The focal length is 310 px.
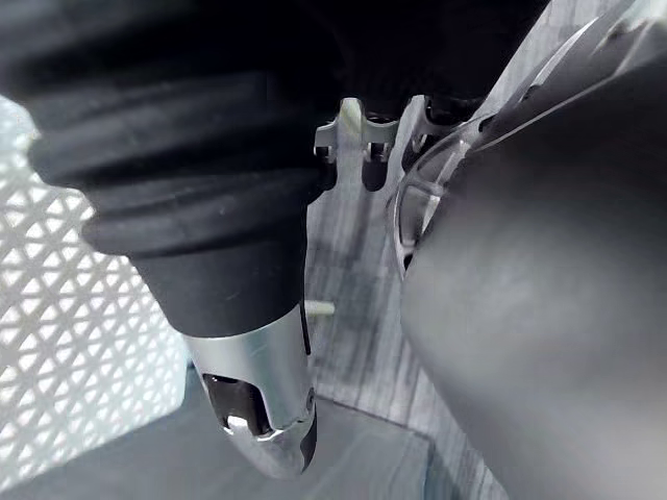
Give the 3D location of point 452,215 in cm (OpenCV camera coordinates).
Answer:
(4.0, -1.5, 9.8)

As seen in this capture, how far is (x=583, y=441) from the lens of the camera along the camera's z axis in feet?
0.224

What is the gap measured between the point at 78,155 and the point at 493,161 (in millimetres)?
98

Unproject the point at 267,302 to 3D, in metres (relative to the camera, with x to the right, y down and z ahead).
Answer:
(-0.012, 0.008, 0.065)

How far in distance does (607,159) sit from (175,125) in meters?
0.093

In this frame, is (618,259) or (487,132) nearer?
(618,259)

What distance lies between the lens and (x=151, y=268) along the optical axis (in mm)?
62

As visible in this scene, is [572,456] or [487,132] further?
[487,132]

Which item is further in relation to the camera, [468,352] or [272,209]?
[468,352]

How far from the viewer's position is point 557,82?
91 millimetres

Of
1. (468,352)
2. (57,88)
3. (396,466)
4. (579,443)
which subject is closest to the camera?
(57,88)

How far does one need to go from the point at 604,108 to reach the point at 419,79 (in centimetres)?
4.4

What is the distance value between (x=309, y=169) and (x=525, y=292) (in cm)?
6.5

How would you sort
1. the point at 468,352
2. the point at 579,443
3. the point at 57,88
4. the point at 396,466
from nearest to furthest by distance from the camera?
the point at 57,88
the point at 579,443
the point at 468,352
the point at 396,466

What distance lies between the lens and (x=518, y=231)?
0.084 metres

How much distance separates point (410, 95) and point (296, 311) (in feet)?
0.223

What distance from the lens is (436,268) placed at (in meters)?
0.100

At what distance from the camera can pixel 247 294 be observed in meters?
0.063

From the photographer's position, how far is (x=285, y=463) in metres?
0.080

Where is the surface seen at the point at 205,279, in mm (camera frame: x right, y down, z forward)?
(-23, 3, 61)

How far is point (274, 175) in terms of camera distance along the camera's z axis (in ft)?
0.189

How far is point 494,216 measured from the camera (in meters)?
0.090
